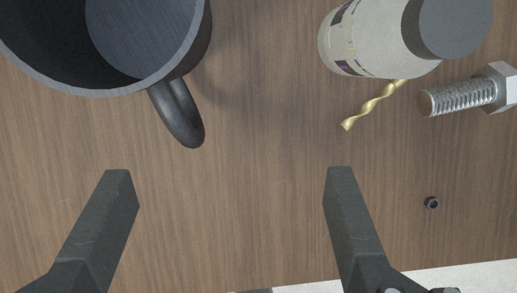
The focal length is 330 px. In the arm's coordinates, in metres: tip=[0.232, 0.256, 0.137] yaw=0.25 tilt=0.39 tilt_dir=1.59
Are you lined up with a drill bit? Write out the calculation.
Drill bit: pixel (372, 102)
Where the gripper would land: (226, 136)
Offset right in the picture: about 0.104 m
Offset up in the picture: about 0.022 m
Picture right, in the arm's axes = (cos(yaw), sin(yaw)) = (cos(0.25), sin(0.25)) = (0.969, 0.247)
Picture up, in the arm's axes = (-sin(yaw), cos(yaw)) = (-0.247, 0.969)
Move = offset right * picture right + offset up * picture up = 0.104 * (0.969, 0.247) + 0.022 * (-0.247, 0.969) = (0.095, 0.047) m
Target = tip + move = (0.232, 0.256) + (0.095, 0.047) = (0.327, 0.303) m
Length of the move = sqrt(0.095^2 + 0.047^2) = 0.106 m
Lined up (within 0.02 m)? 0.106 >= 0.02, so no
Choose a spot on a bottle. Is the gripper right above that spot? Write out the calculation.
Bottle: pixel (401, 35)
Where the gripper would land: (226, 136)
Offset right in the picture: about 0.074 m
Offset up in the picture: about 0.060 m
Picture right, in the arm's axes = (cos(yaw), sin(yaw)) = (cos(0.25), sin(0.25)) = (0.969, 0.247)
Picture up, in the arm's axes = (-sin(yaw), cos(yaw)) = (-0.247, 0.969)
Move = offset right * picture right + offset up * picture up = 0.074 * (0.969, 0.247) + 0.060 * (-0.247, 0.969) = (0.057, 0.076) m
Target = tip + move = (0.232, 0.256) + (0.057, 0.076) = (0.289, 0.332) m
Length of the move = sqrt(0.057^2 + 0.076^2) = 0.095 m
Lined up (within 0.02 m)? 0.095 >= 0.02, so no
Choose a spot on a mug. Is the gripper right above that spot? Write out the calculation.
Mug: pixel (114, 50)
Where the gripper would land: (226, 136)
Offset right in the picture: about -0.068 m
Offset up in the picture: about 0.058 m
Picture right, in the arm's axes = (cos(yaw), sin(yaw)) = (cos(0.25), sin(0.25)) = (0.969, 0.247)
Picture up, in the arm's axes = (-sin(yaw), cos(yaw)) = (-0.247, 0.969)
Move = offset right * picture right + offset up * picture up = -0.068 * (0.969, 0.247) + 0.058 * (-0.247, 0.969) = (-0.080, 0.039) m
Target = tip + move = (0.232, 0.256) + (-0.080, 0.039) = (0.152, 0.295) m
Length of the move = sqrt((-0.080)^2 + 0.039^2) = 0.089 m
Lined up (within 0.02 m)? 0.089 >= 0.02, so no
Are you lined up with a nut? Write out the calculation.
Nut: pixel (433, 205)
Where the gripper would land: (226, 136)
Offset right in the picture: about 0.162 m
Offset up in the picture: about -0.061 m
Picture right, in the arm's axes = (cos(yaw), sin(yaw)) = (cos(0.25), sin(0.25)) = (0.969, 0.247)
Picture up, in the arm's axes = (-sin(yaw), cos(yaw)) = (-0.247, 0.969)
Move = offset right * picture right + offset up * picture up = 0.162 * (0.969, 0.247) + (-0.061) * (-0.247, 0.969) = (0.172, -0.019) m
Target = tip + move = (0.232, 0.256) + (0.172, -0.019) = (0.404, 0.237) m
Length of the move = sqrt(0.172^2 + (-0.019)^2) = 0.173 m
Lined up (within 0.02 m)? 0.173 >= 0.02, so no
